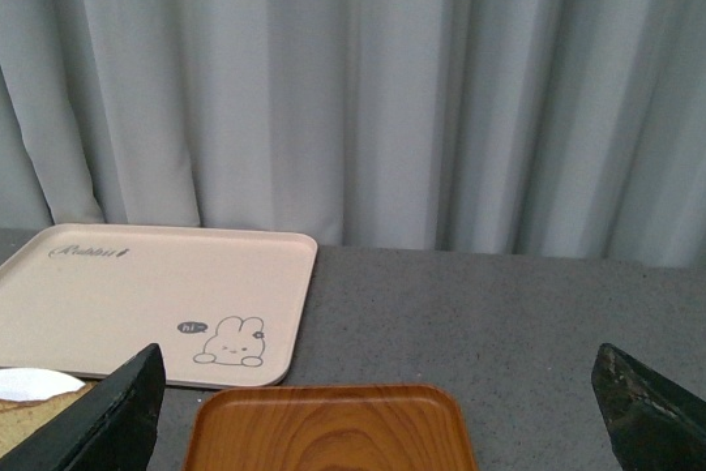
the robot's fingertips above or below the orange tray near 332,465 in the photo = above
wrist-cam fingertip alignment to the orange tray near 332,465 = left 0 in / down 11 in
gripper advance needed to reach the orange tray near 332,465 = 7 in
